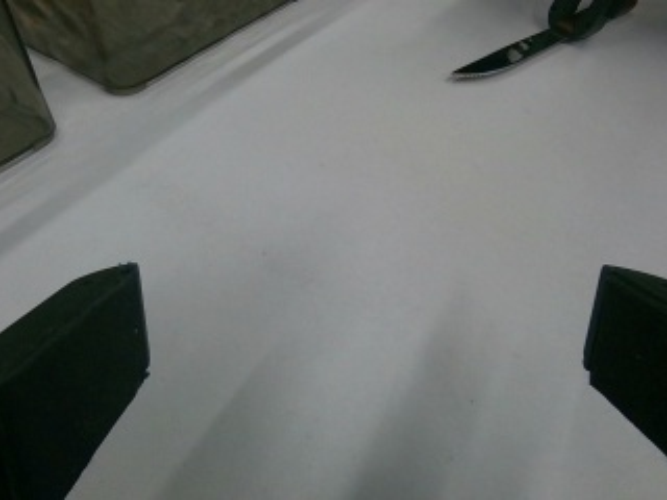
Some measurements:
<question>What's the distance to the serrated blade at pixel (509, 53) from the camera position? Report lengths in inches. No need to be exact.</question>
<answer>10 inches</answer>
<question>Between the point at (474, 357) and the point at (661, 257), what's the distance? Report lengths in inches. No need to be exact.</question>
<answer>4 inches</answer>
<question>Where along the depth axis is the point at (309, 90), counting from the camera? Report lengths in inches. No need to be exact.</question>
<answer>9 inches</answer>
